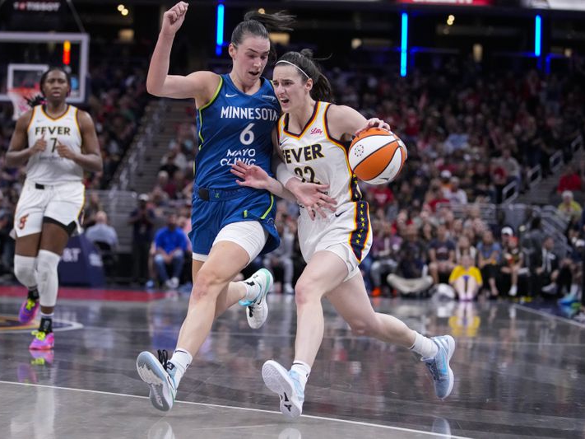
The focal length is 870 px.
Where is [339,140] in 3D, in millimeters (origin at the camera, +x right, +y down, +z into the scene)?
(287, -484, 5348)

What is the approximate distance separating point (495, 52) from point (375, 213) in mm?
14922

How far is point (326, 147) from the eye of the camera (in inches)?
209

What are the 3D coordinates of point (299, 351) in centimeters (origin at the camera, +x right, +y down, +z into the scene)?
(4, 74, 488)

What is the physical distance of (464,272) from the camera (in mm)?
15934

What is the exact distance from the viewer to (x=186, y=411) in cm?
502

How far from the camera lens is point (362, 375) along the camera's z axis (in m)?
6.61

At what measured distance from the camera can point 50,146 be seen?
754cm

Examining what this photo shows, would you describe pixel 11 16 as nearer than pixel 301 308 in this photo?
No

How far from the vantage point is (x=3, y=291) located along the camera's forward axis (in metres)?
14.0

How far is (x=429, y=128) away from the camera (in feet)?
76.1

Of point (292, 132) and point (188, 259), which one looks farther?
point (188, 259)

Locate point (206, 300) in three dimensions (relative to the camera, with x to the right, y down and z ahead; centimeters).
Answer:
(-50, 46, 502)

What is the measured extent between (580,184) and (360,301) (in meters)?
16.6

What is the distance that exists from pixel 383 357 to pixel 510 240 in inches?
378

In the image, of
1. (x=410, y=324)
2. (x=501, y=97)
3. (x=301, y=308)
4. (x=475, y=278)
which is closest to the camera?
(x=301, y=308)

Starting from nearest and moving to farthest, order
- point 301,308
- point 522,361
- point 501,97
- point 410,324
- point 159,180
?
point 301,308 < point 522,361 < point 410,324 < point 159,180 < point 501,97

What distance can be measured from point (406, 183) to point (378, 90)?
286 inches

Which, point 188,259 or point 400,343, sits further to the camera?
point 188,259

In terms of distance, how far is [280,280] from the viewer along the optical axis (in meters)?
16.8

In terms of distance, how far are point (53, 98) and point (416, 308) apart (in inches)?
294

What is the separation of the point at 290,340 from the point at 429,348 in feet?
10.3

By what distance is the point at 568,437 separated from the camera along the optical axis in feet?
15.3
